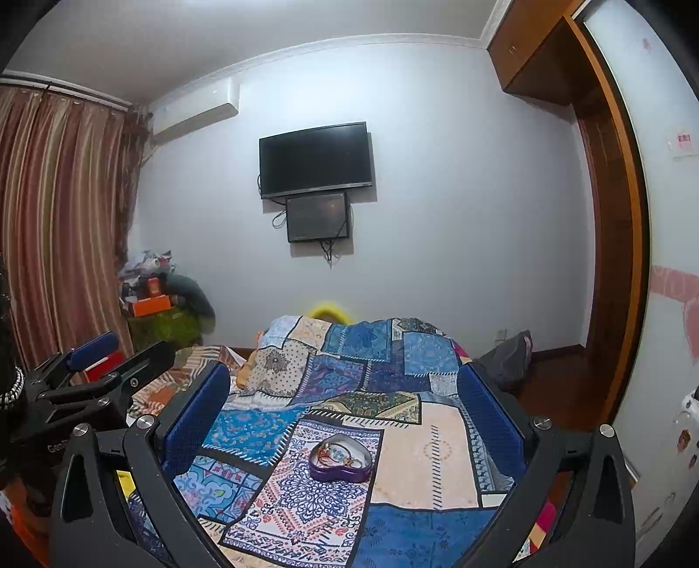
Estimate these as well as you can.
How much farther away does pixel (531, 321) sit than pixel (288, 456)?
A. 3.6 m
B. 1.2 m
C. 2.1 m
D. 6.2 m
B

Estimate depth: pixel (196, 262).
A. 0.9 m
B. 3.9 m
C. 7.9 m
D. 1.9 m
D

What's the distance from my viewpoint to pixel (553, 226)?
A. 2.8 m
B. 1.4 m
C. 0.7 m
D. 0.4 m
B

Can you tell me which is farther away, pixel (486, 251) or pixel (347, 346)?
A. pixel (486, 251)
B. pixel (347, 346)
A

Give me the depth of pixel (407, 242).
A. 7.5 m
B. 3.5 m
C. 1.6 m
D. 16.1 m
C

